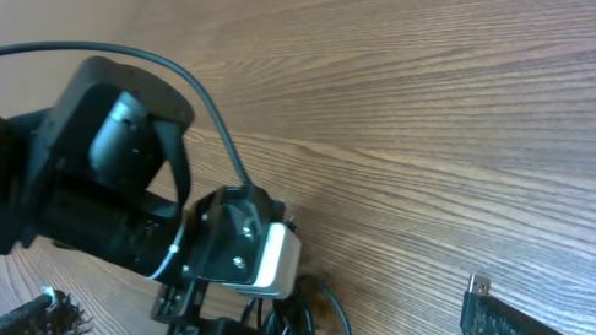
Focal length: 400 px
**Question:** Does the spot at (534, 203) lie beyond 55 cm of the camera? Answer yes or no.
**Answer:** no

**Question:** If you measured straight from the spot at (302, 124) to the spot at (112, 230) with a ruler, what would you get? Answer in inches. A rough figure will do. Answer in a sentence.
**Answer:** The spot at (302, 124) and the spot at (112, 230) are 11 in apart.

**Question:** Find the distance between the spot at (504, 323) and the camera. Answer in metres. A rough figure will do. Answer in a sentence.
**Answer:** The spot at (504, 323) sits 0.08 m from the camera.

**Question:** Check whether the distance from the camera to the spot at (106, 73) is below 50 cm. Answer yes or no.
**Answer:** yes

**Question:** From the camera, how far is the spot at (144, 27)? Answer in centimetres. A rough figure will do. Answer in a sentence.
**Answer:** Relative to the camera, the spot at (144, 27) sits at a depth of 91 cm.

